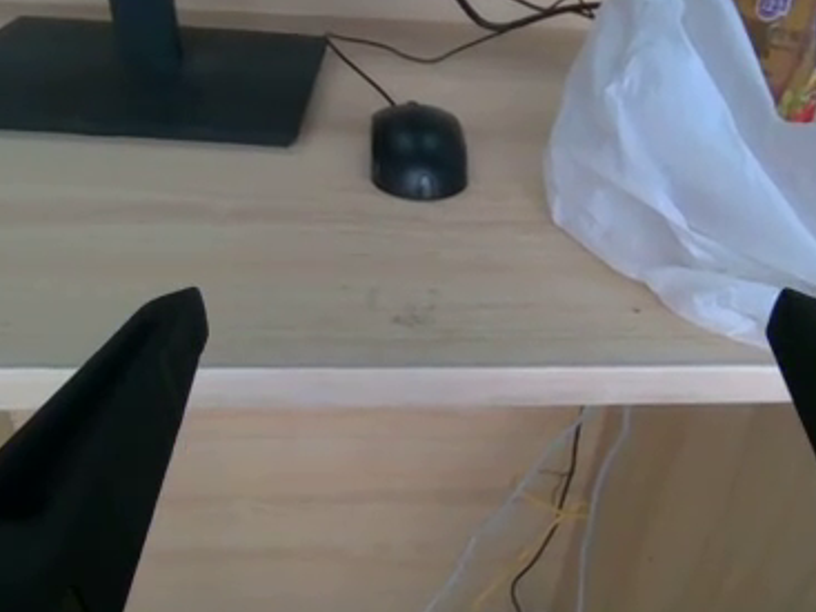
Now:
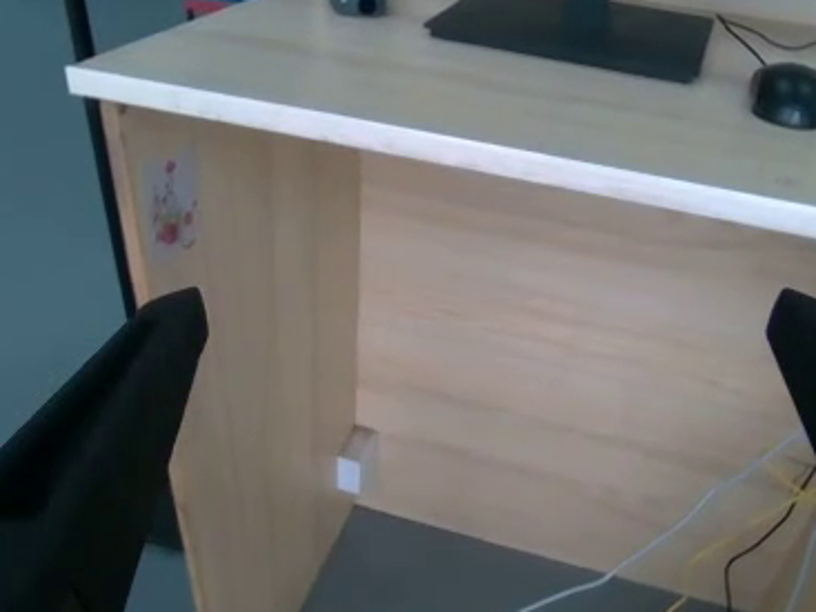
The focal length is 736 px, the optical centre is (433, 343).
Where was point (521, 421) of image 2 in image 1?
[257, 504]
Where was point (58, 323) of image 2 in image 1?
out of view
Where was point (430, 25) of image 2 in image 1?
out of view
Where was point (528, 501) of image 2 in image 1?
[292, 580]
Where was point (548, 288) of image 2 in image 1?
hidden
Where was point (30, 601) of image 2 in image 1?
on the gripper
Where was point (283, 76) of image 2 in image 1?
out of view
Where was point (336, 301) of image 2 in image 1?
out of view
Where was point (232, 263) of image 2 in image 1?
out of view
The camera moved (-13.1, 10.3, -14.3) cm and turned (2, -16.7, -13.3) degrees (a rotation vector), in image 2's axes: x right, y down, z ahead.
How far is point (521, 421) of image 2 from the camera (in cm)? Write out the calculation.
Same point in image 1: (257, 504)
Lens distortion: small
With the camera's turn undone = (257, 504) rotated by (-2, 16.7, 13.3) degrees = (438, 506)
Parallax in y = 506 - 421 = 85 px
Pixels from centre = 506 - 343 = 163 px
Depth = (focal length * move down - pixels from centre * move ahead) / parallax = (736 * 10.3 - 163 * (-14.3)) / 85 = (7580.8 - (-2330.9)) / 85 = 9911.7 / 85 = 116.6 cm
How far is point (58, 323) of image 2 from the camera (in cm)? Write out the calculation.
Same point in image 1: out of view, so can't triangulate
Depth ~ 173.7 cm
